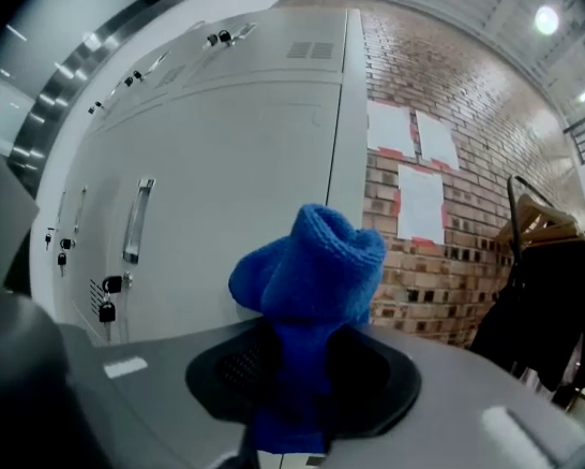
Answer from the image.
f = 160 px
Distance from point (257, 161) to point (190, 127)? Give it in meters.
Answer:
0.122
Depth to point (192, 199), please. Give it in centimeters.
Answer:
15.0
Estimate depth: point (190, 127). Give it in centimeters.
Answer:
16.8
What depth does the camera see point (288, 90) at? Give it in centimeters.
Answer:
15.5
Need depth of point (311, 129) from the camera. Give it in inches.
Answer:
5.6
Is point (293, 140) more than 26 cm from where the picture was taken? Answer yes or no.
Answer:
no
